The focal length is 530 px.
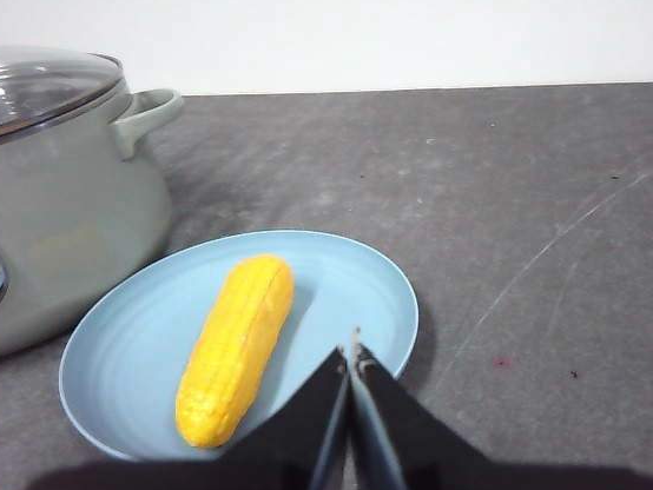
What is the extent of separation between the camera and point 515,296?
0.335m

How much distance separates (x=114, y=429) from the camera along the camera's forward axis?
0.888 feet

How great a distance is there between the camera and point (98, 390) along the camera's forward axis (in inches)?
11.58

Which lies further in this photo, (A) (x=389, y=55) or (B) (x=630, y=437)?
(A) (x=389, y=55)

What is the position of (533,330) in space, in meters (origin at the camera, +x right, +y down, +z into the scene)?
(0.121, 0.050, 0.306)

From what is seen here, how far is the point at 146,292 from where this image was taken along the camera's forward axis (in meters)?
0.360

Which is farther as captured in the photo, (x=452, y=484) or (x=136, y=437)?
(x=136, y=437)

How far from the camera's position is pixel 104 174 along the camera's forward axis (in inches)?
13.18

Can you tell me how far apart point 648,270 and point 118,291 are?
345 millimetres

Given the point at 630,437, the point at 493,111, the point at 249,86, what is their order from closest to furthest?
the point at 630,437 → the point at 493,111 → the point at 249,86

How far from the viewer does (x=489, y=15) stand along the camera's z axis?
0.657 m

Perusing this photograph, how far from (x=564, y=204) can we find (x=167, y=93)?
315mm

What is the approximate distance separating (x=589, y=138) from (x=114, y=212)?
44.8cm

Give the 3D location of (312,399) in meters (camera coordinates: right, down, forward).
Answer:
(-0.003, 0.029, 0.098)

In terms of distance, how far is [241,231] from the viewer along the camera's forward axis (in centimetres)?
45.6

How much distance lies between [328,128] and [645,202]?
35.9 cm

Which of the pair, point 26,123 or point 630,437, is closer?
point 630,437

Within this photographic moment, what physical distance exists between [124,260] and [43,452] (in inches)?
4.93

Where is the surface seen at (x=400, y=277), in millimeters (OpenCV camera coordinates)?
(46, 20, 330)

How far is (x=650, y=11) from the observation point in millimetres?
609

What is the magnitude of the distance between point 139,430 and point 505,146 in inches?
16.92

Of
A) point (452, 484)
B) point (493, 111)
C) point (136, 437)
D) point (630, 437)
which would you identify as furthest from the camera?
point (493, 111)

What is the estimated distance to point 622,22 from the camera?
0.623 metres
